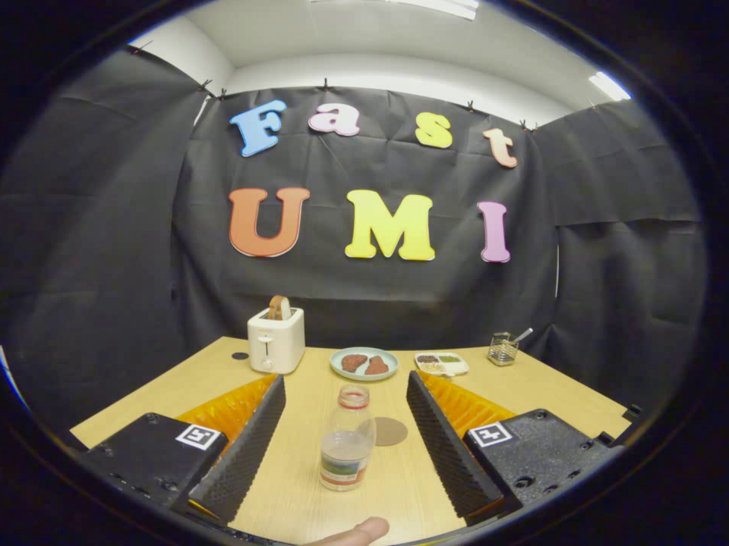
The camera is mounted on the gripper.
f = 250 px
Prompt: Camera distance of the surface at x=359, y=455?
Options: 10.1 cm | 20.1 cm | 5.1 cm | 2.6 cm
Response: 20.1 cm

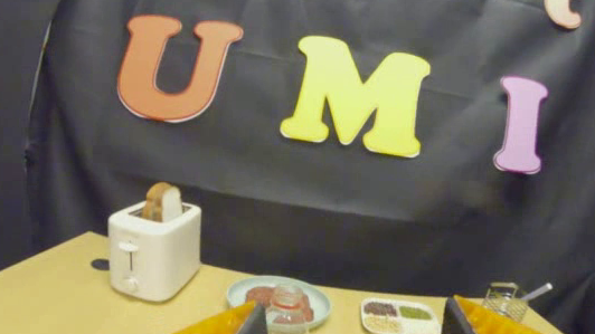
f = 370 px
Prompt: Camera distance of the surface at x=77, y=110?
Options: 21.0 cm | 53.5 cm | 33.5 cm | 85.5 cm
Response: 85.5 cm

